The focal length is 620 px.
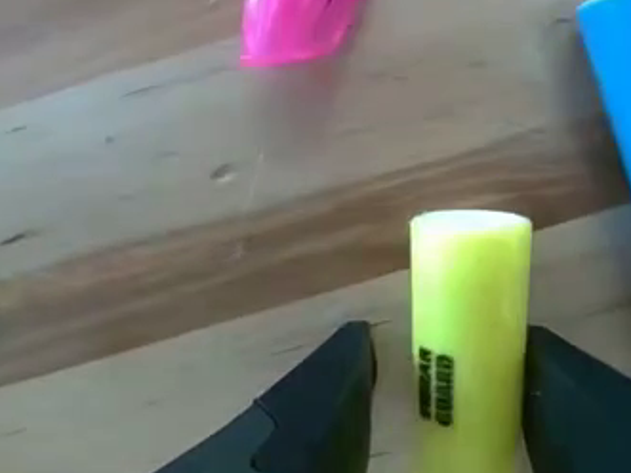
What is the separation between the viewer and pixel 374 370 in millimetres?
97

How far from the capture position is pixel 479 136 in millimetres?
87

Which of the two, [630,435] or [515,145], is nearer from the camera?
[630,435]

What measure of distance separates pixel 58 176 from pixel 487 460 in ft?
0.24

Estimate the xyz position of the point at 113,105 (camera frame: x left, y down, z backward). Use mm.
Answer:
(28, -18, -91)

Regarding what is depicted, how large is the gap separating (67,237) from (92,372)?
22 mm

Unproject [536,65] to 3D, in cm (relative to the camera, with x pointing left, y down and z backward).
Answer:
(-3.1, -2.4, -8.3)

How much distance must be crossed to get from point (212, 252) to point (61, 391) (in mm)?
35

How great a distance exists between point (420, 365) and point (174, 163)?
0.05m

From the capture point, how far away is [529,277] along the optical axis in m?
0.09

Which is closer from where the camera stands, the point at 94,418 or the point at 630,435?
the point at 630,435

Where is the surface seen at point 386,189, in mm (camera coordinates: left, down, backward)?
(-10, -7, -90)

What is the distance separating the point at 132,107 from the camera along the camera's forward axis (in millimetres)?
91

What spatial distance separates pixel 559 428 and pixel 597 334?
0.74 inches

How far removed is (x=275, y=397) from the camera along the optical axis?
76 mm

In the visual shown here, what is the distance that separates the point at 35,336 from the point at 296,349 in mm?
41

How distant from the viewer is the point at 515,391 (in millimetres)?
86

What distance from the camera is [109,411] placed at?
0.10m

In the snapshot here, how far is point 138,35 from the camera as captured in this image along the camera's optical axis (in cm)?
8.9

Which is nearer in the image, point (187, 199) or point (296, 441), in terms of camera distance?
point (296, 441)

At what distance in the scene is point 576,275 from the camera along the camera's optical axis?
9.0 cm
